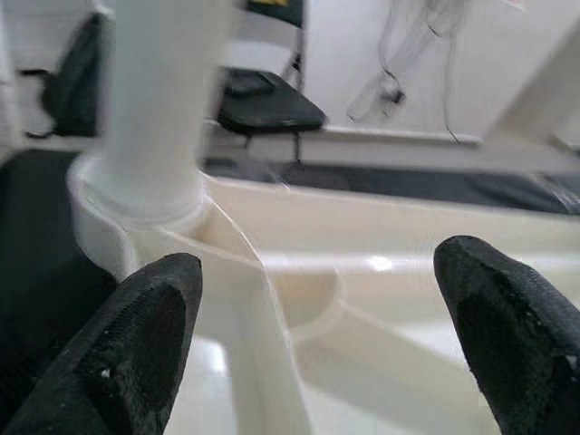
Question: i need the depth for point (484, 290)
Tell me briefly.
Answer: The estimated depth of point (484, 290) from the camera is 3.0 inches.

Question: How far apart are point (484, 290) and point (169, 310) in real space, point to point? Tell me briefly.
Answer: From point (484, 290) to point (169, 310) it is 2.7 inches.

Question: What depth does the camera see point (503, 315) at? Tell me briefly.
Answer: In this image, the depth of point (503, 315) is roughly 2.8 inches.

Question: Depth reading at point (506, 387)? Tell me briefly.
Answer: In this image, the depth of point (506, 387) is roughly 2.7 inches.

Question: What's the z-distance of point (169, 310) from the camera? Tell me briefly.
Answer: Seen from the camera, point (169, 310) lies at a depth of 3.1 inches.

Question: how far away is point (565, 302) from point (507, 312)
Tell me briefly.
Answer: Point (507, 312) and point (565, 302) are 0.4 inches apart.

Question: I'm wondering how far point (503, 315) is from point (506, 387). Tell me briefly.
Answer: Between point (506, 387) and point (503, 315), the distance is 0.5 inches.

